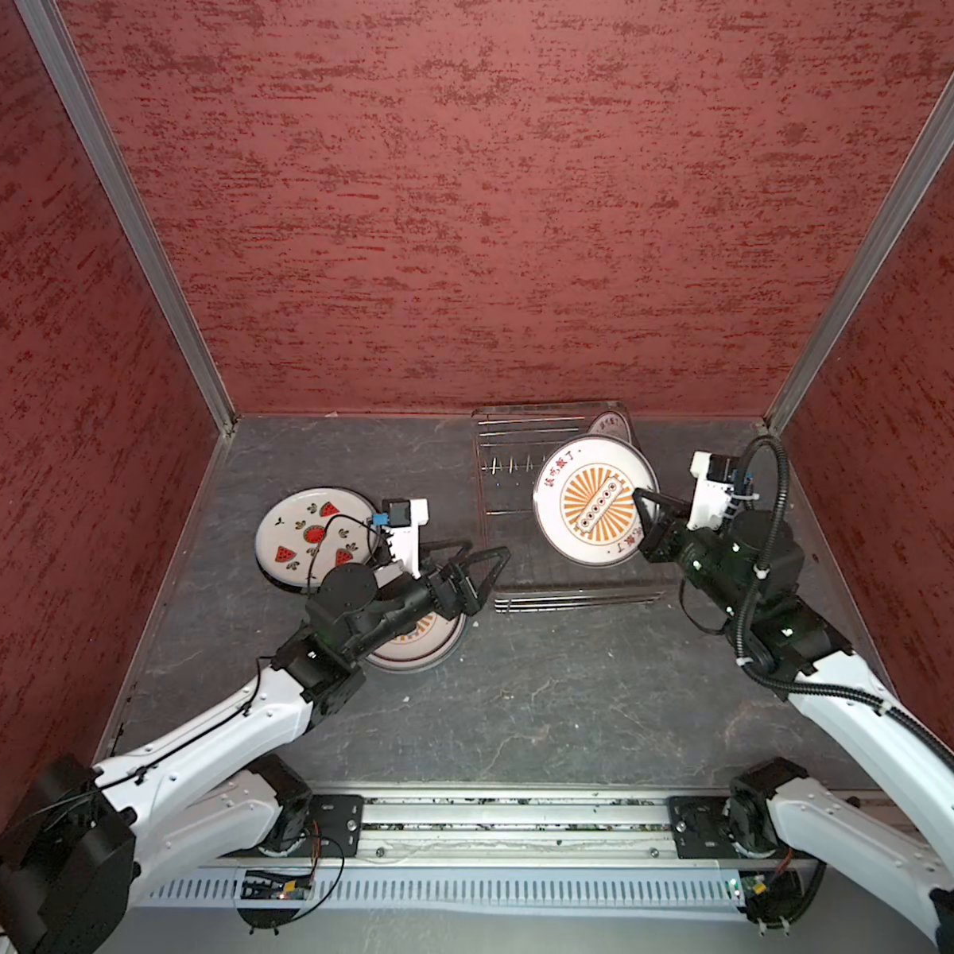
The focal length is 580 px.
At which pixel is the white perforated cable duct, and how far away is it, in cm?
(335, 892), 70.7 cm
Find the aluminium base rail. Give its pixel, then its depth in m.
(397, 829), 0.763 m
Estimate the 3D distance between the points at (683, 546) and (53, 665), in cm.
82.2
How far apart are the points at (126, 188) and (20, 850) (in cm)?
87.9
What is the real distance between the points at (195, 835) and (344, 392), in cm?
86.2
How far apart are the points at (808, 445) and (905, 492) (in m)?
0.290
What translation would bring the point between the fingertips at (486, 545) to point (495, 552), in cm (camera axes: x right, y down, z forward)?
1.0, 0.1, -5.3
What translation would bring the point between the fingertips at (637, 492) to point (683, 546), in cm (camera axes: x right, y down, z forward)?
2.7, 5.9, -9.5
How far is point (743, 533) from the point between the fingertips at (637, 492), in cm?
20.2
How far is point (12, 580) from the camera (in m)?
0.694
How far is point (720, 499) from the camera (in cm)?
65.5
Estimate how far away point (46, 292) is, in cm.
75.6
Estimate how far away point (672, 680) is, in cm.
88.7
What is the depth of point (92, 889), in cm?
40.0
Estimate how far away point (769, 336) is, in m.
1.130
